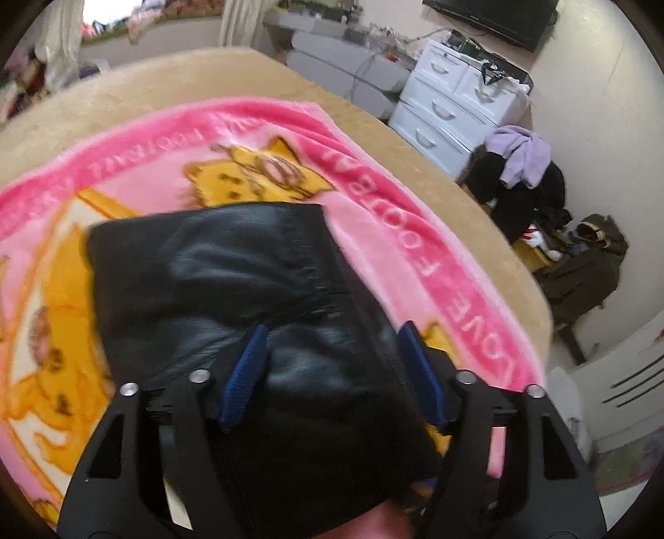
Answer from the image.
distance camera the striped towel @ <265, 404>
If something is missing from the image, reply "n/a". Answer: n/a
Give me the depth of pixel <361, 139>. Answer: around 20.7 inches
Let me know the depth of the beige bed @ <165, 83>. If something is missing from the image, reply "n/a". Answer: around 21.5 inches
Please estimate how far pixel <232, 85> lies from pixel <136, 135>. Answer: around 15.3 inches
